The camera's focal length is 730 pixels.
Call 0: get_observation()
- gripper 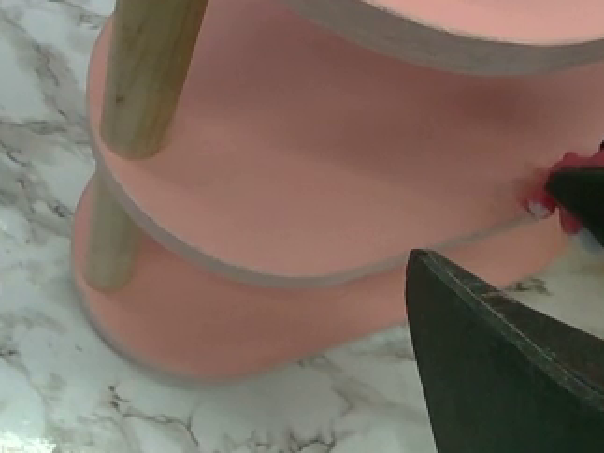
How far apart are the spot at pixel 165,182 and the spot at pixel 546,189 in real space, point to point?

0.172 m

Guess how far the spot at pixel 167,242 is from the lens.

Its depth is about 0.307 m.

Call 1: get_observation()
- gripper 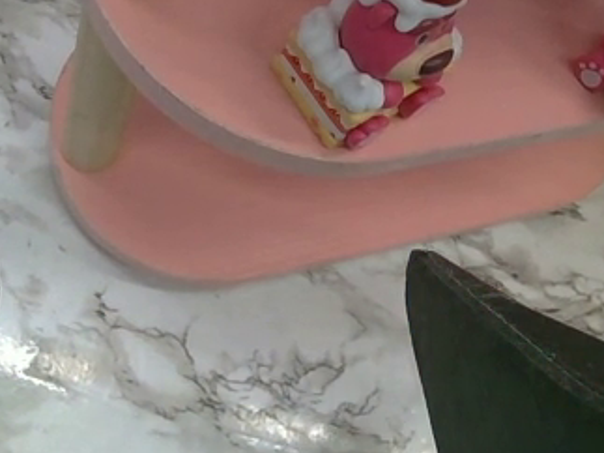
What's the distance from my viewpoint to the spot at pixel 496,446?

The depth is 0.105 m.

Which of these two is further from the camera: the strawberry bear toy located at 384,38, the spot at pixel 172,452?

The spot at pixel 172,452, it's more distant.

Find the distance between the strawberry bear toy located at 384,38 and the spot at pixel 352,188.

0.233 m or so.

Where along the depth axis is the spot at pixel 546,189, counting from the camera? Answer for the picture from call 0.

The depth is 0.342 m.

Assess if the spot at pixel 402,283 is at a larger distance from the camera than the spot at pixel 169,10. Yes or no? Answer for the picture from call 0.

Yes

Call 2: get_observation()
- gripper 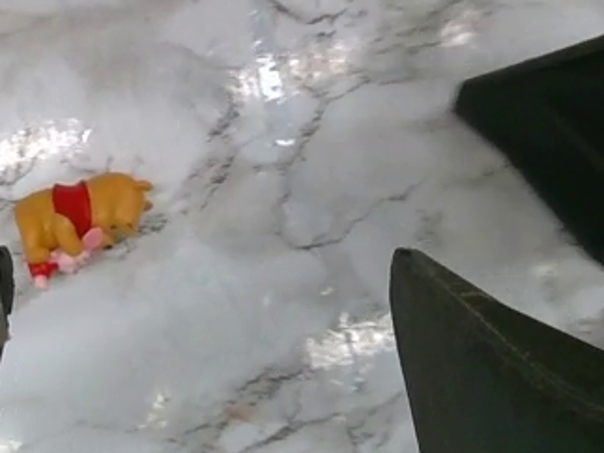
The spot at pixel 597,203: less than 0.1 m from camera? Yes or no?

No

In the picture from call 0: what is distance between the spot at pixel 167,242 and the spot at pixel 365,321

Just about 0.224 m.

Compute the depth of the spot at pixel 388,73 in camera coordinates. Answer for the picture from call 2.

Depth: 0.300 m.

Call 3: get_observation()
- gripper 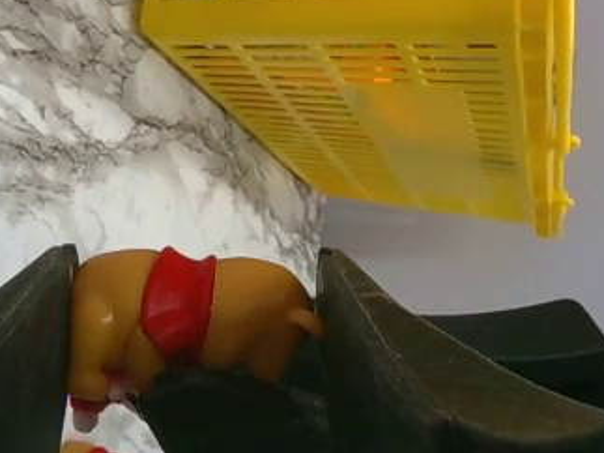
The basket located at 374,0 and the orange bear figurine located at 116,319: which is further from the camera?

The basket is more distant.

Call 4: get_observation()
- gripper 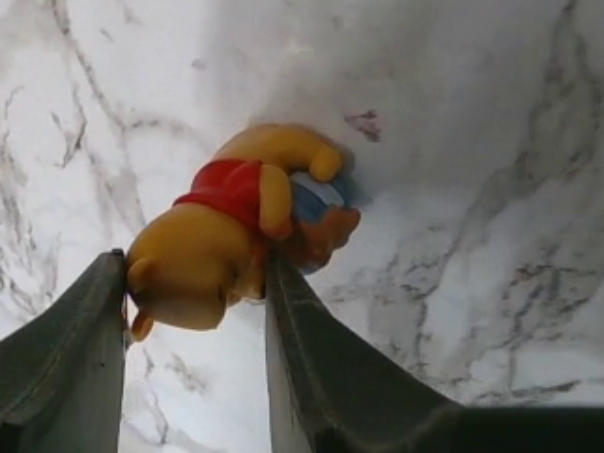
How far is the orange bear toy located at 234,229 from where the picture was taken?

I'd say 0.139 m.

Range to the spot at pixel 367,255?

It's about 0.173 m away.

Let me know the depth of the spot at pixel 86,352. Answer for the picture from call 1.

It's 0.387 m away.

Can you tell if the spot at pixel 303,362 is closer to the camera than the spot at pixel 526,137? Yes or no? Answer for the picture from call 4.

Yes

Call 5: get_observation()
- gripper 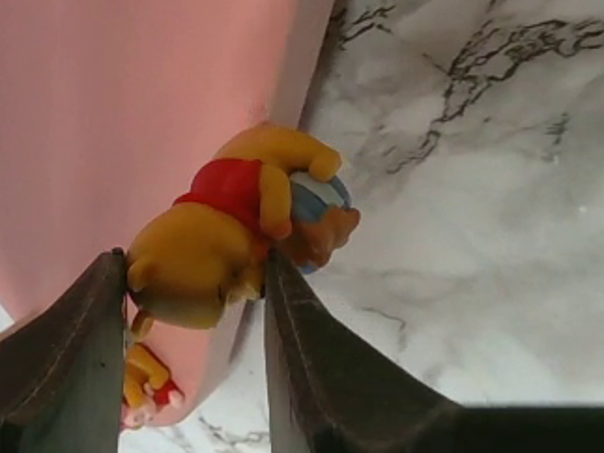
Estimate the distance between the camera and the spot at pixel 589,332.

Looks like 0.184 m.

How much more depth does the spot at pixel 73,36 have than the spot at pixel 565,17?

About 0.057 m further away.

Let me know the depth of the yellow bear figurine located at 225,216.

Roughly 0.140 m.

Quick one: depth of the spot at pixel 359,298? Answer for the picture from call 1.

Approximately 0.454 m.

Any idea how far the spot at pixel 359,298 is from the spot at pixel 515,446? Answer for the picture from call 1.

0.356 m

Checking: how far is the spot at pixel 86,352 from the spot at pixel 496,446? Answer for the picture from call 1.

Just about 0.318 m.

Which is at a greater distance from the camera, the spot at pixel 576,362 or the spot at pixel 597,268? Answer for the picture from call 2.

Looks like the spot at pixel 597,268.

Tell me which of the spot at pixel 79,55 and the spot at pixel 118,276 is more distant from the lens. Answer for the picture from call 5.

The spot at pixel 79,55 is more distant.

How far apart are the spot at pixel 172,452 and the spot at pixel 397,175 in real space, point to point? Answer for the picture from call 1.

It comes to 0.207 m.

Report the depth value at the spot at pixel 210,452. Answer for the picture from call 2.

0.288 m or so.

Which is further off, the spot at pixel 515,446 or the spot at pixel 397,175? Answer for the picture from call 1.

The spot at pixel 397,175 is the farther one.

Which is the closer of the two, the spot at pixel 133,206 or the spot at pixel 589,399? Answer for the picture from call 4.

The spot at pixel 589,399 is closest.

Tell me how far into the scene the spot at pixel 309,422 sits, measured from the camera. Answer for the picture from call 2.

That's 0.297 m.

